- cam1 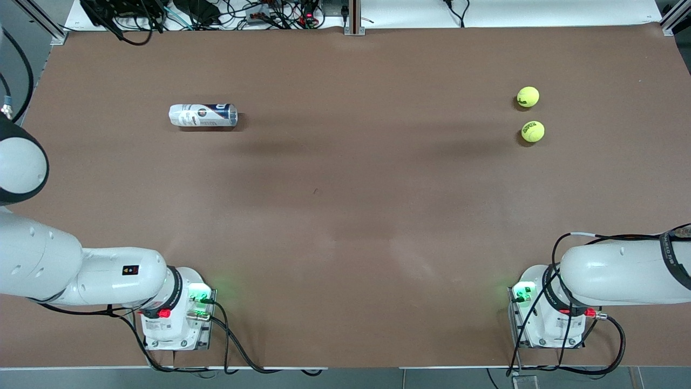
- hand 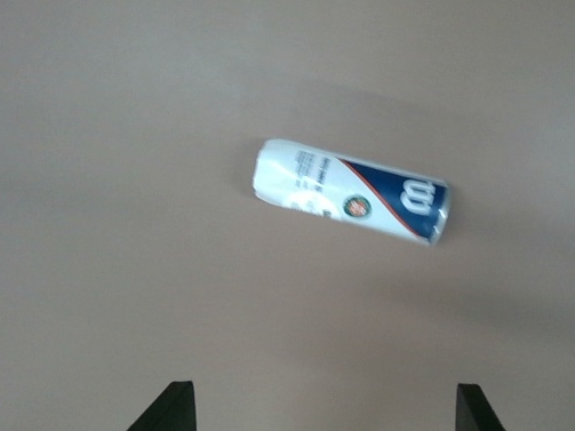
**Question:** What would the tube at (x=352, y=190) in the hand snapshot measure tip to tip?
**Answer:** around 21.4 centimeters

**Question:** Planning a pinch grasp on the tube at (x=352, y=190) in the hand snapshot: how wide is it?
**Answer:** It's about 7.0 centimeters across.

